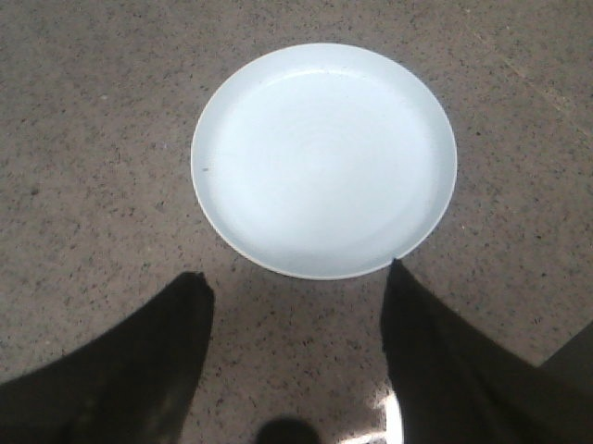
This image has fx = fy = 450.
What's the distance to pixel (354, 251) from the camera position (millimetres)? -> 305 mm
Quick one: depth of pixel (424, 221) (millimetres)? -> 303 mm
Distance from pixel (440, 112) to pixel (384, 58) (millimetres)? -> 59 mm
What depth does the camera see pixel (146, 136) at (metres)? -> 0.350 m
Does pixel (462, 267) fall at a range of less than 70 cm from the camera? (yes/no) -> yes
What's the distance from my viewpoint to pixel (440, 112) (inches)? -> 12.8 in
